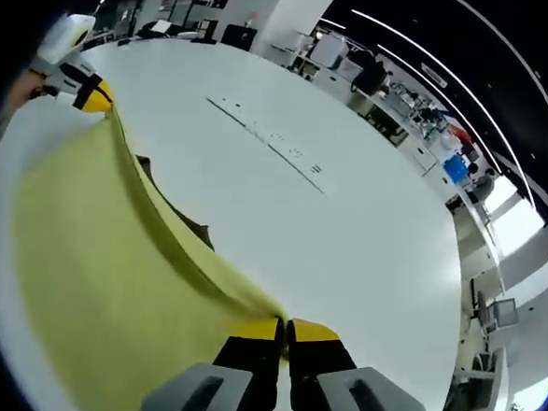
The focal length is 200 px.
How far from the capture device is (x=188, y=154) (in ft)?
0.740

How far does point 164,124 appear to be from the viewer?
24.5 centimetres

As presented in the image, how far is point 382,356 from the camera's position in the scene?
149 millimetres

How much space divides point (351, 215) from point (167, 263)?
9.45 inches

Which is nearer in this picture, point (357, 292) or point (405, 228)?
point (357, 292)

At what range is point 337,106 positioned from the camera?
0.632 m

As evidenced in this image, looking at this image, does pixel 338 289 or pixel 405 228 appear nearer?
pixel 338 289

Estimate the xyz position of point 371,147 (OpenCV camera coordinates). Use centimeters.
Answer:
(27.1, -17.1, 49.5)

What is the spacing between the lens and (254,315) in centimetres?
12.7

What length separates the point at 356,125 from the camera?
1.851ft

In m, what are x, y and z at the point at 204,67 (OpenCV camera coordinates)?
(-0.207, -0.415, 0.458)

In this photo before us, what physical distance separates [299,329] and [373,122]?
3313 millimetres

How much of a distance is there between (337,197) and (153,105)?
34.8 centimetres

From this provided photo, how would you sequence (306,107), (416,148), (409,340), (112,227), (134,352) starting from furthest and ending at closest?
1. (416,148)
2. (306,107)
3. (409,340)
4. (112,227)
5. (134,352)

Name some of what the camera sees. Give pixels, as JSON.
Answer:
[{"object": "garment", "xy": [97, 263]}]

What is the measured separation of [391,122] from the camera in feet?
7.943

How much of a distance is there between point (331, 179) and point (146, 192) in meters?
0.259

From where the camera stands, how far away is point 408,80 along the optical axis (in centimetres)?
377.3
